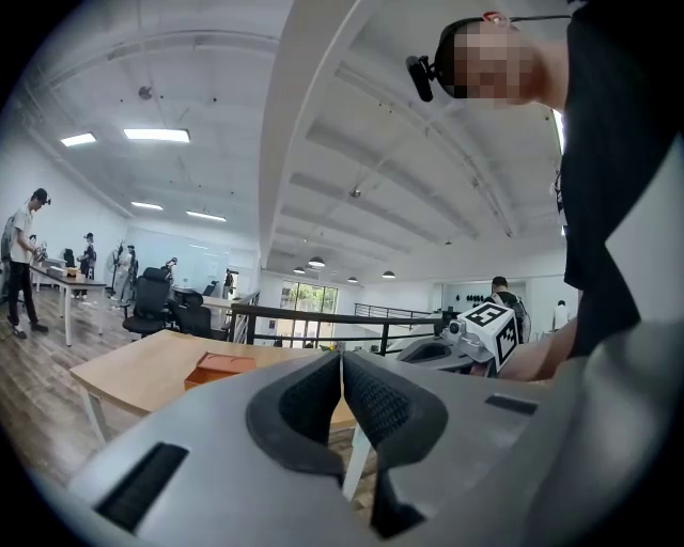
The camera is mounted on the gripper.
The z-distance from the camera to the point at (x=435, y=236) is 536 cm.
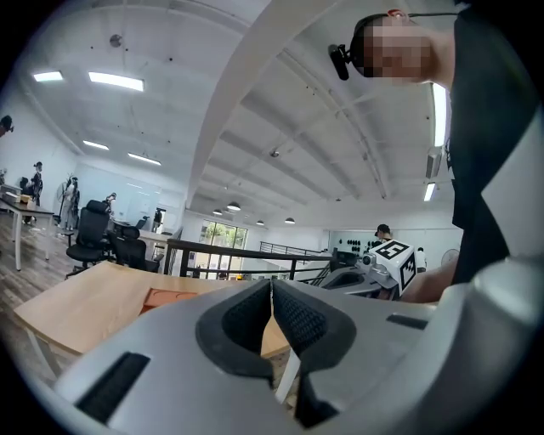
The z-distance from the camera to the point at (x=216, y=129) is 116 cm.
